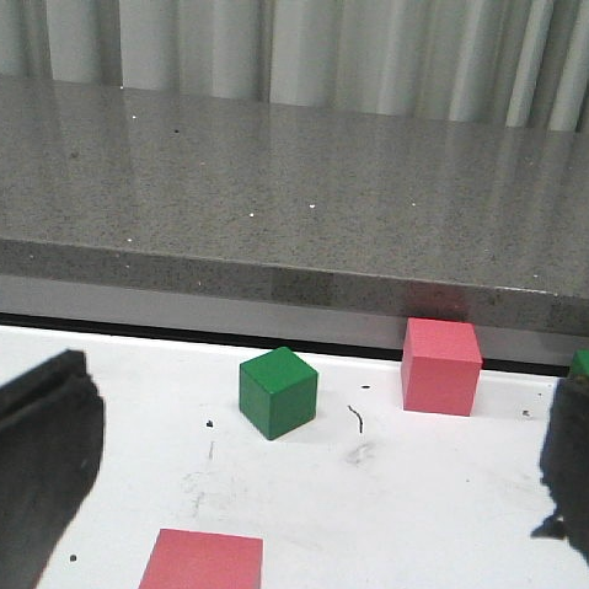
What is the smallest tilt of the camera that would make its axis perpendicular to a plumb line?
31 deg

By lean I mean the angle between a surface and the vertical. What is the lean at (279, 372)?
89 deg

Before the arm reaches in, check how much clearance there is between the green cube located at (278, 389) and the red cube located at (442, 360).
3.1 inches

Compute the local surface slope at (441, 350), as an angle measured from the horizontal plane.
2 deg

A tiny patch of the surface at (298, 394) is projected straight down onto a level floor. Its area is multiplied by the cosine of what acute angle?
87 deg

